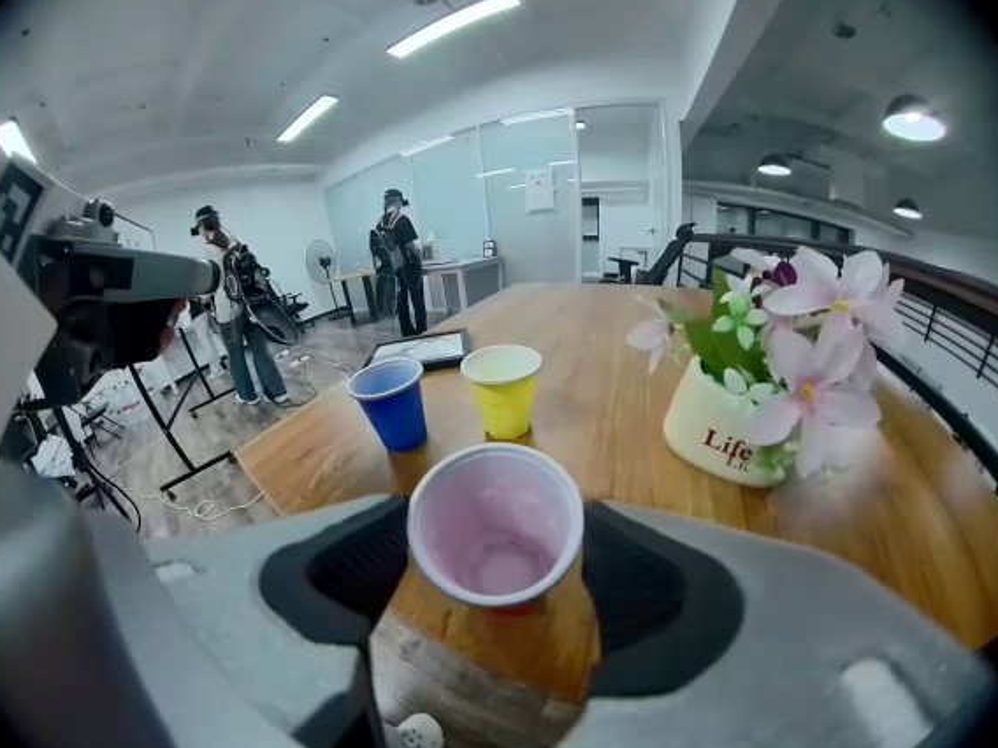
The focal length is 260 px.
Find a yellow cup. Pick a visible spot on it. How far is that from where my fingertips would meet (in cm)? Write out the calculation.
Where the fingertips would meet: at (473, 493), depth ≈ 10.7 cm
Yellow cup: at (503, 388), depth ≈ 21.8 cm
Ahead = object depth - fingertip depth = 21.8 - 10.7 = 11.1 cm
Right of the fingertips ≈ 1.8 cm
Down from the fingertips ≈ -3.6 cm
Straight-line distance = sqrt(ahead^2 + right^2 + down^2) = sqrt(11.1^2 + 1.8^2 + (-3.6)^2) = 11.8 cm
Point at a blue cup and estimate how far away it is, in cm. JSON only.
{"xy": [390, 404], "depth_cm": 22.5}
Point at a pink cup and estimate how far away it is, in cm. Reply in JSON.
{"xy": [496, 524], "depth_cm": 11.7}
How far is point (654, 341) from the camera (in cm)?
20.1
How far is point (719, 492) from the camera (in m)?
0.164
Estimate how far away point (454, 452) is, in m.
0.255
